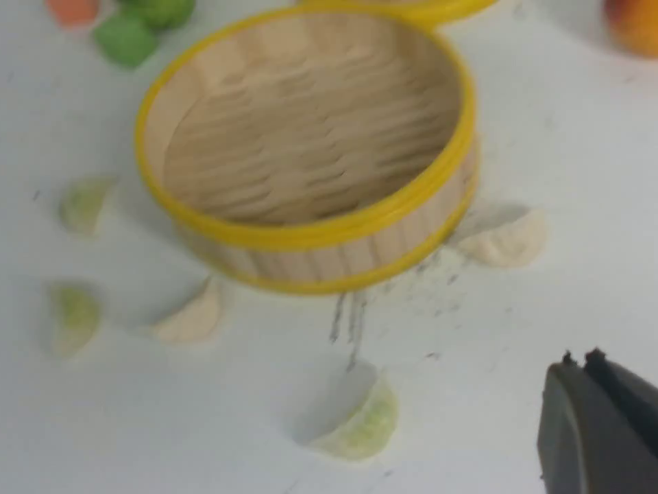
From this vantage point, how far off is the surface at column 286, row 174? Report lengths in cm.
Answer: Roughly 41.9 cm.
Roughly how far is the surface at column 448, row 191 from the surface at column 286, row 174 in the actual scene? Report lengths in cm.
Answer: Roughly 11.2 cm.
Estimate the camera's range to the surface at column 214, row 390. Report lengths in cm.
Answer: Roughly 36.8 cm.
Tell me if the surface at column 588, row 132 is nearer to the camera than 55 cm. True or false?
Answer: True.
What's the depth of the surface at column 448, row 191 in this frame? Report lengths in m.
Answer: Roughly 0.370 m.
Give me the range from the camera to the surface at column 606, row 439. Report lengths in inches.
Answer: Roughly 3.4 in.
